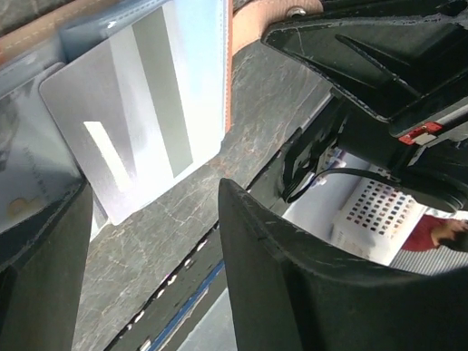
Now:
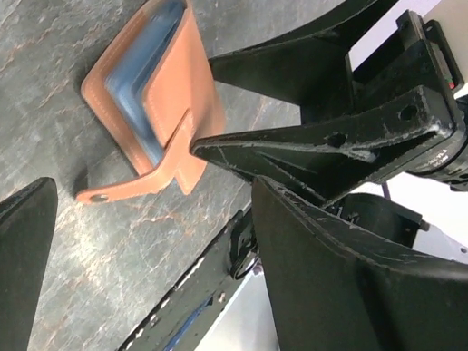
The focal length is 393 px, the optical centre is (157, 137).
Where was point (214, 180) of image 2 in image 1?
[265, 107]
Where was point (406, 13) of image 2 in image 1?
out of view
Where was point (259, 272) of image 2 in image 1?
[316, 183]
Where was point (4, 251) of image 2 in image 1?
on the gripper
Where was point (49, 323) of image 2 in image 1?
hidden
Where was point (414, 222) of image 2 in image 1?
out of view
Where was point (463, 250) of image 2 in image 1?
out of view
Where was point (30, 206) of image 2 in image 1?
on the gripper
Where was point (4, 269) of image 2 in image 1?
on the gripper
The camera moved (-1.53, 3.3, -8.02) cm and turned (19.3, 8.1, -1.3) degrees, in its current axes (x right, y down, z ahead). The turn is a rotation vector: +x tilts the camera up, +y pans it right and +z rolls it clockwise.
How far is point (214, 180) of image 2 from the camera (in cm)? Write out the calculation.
In image 1: (265, 107)
Lens distortion: small
Without the rotation = (265, 107) rotated by (-19.3, -8.1, 1.3) degrees = (208, 243)
Disparity in y = 243 - 180 = 63 px
Pixels from centre = 243 - 137 = 106 px
Depth = (focal length * move down - pixels from centre * move ahead) / disparity = (393 * 3.3 - 106 * (-8.02)) / 63 = (1296.9 - (-850.12)) / 63 = 2147.02 / 63 = 34.1 cm
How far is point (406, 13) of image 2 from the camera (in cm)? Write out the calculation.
In image 1: out of view, so can't triangulate
Depth: about 21.4 cm
